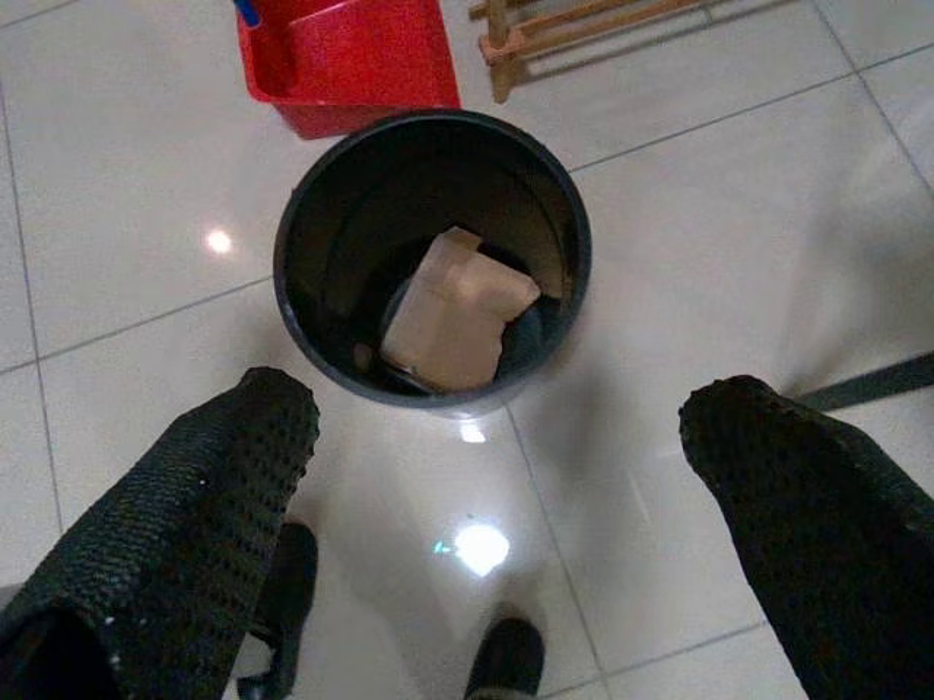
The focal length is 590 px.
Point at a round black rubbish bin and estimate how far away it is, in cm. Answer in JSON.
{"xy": [350, 219], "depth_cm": 55.9}
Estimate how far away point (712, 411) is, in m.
0.093
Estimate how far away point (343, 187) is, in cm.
52.5
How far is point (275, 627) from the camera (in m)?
0.575
